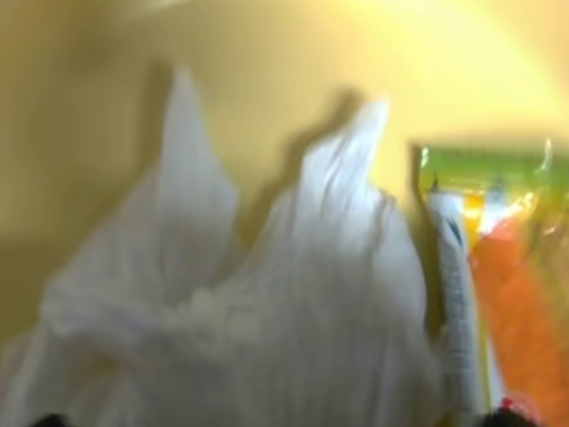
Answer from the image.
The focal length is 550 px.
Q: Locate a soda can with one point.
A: This photo doesn't show any soda can.
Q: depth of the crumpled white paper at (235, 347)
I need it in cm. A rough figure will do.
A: 10 centimeters.
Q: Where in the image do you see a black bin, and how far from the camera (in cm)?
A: This photo doesn't show any black bin.
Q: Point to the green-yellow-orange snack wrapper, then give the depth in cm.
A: (557, 296), 12 centimeters
